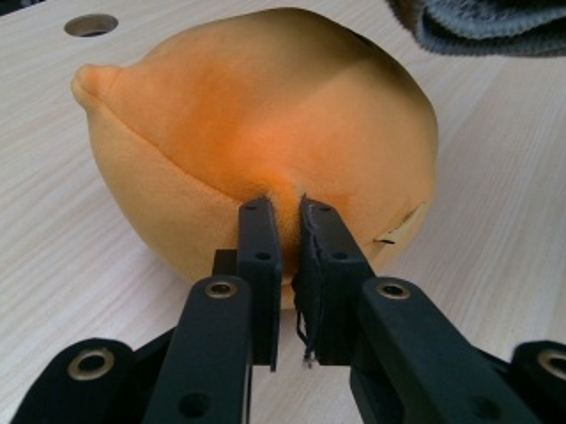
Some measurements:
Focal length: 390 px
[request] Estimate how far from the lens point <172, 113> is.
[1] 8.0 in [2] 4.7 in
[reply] 2
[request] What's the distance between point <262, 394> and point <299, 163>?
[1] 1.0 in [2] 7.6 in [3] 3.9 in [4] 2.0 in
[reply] 3
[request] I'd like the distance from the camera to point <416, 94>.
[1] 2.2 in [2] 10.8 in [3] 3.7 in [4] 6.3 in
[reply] 4
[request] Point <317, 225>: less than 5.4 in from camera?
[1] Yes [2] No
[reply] 1
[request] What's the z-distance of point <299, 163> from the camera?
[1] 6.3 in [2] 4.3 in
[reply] 2
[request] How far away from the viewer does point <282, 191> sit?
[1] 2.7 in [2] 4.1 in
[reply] 2
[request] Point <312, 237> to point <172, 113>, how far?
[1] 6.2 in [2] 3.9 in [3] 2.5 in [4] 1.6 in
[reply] 3
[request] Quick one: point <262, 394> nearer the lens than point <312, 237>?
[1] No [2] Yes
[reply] 1
